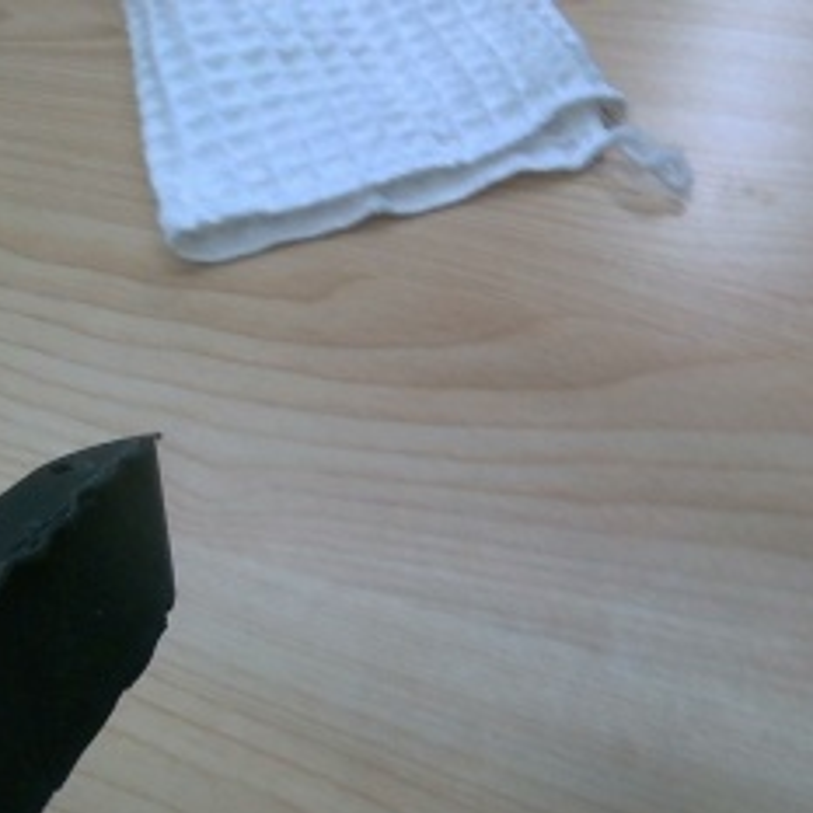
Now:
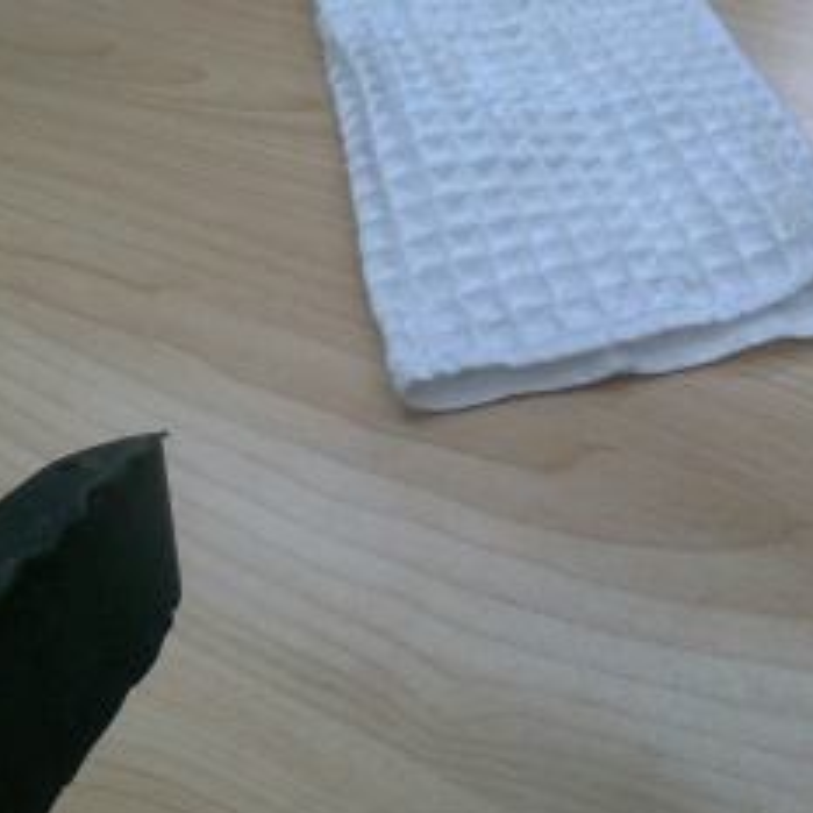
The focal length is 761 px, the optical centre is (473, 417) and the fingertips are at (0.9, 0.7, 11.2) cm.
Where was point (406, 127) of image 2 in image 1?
[180, 28]
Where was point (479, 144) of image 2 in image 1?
[250, 39]
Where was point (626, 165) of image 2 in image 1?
[393, 50]
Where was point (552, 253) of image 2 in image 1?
[315, 123]
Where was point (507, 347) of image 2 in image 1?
[268, 198]
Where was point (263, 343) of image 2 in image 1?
[55, 227]
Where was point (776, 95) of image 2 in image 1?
out of view
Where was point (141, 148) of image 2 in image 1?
out of view
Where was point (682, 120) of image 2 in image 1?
[443, 8]
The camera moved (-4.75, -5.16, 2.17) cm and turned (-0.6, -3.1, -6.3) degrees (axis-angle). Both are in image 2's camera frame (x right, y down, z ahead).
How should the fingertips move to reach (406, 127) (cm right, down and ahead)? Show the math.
Match in image 1: (180, 28)
Lens distortion: small
With the camera's turn undone = (180, 28) rotated by (0.6, 3.1, 6.3) degrees = (269, -2)
Parallax in x = 269 - 406 = -137 px
Pixels from centre = 269 - 473 = -204 px
Depth = (focal length × move right - pixels from centre × move ahead) / parallax = (761 × (-4.75) - (-204) × 2.17) / (-137) = (-3614.75 - (-442.68)) / (-137) = -3172.07 / (-137) = 23.2 cm
Right of the camera = (x - centre x) × depth / focal length = (406 - 473) × 23.2 / 761 = -2.0 cm
Down from the camera = (y - centre y) × depth / focal length = (127 - 417) × 23.2 / 761 = -8.8 cm
Offset = (right, down, depth) - fingertips = (-2.0, -8.8, 23.2) - (0.9, 0.7, 11.2) = (-2.9, -9.5, 12.0) cm
Between the fingers? no
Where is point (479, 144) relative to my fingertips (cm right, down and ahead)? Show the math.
Match in image 1: (250, 39)
Lens distortion: small
With the camera's turn undone = (250, 39) rotated by (0.6, 3.1, 6.3) degrees = (336, 14)
Parallax in x = 336 - 479 = -143 px
Pixels from centre = 336 - 473 = -137 px
Depth = (focal length × move right - pixels from centre × move ahead) / parallax = (761 × (-4.75) - (-137) × 2.17) / (-143) = (-3614.75 - (-297.29)) / (-143) = -3317.46 / (-143) = 23.2 cm
Right of the camera = (x - centre x) × depth / focal length = (479 - 473) × 23.2 / 761 = 0.2 cm
Down from the camera = (y - centre y) × depth / focal length = (144 - 417) × 23.2 / 761 = -8.3 cm
Offset = (right, down, depth) - fingertips = (0.2, -8.3, 23.2) - (0.9, 0.7, 11.2) = (-0.7, -9.0, 12.0) cm
Between the fingers? no
